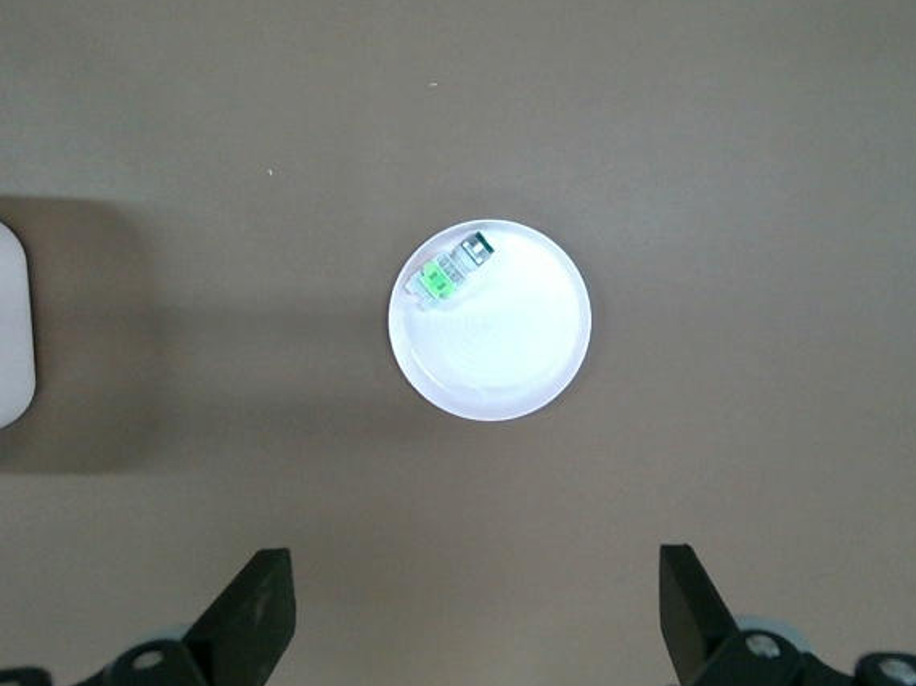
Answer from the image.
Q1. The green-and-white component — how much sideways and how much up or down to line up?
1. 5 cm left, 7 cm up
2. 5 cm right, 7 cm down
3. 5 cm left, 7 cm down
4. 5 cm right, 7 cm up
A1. 1

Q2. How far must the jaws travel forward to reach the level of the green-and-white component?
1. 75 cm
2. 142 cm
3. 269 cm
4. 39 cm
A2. 4

